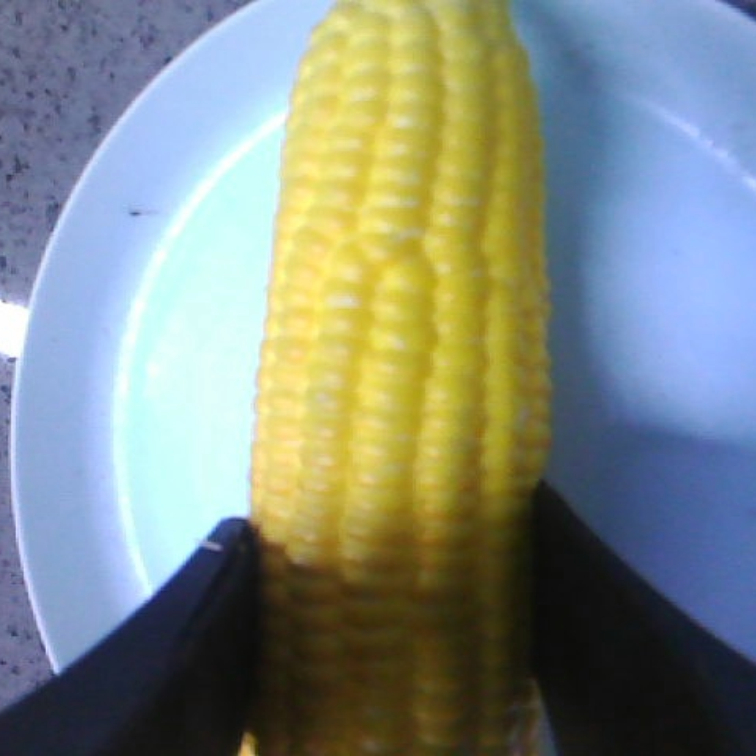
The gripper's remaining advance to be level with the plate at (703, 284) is 3.1 centimetres.
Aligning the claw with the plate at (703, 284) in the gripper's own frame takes 5.1 centimetres right and 3.6 centimetres up.
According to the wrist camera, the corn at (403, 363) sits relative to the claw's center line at 3.5 centimetres up.
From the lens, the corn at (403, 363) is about 10.2 centimetres away.
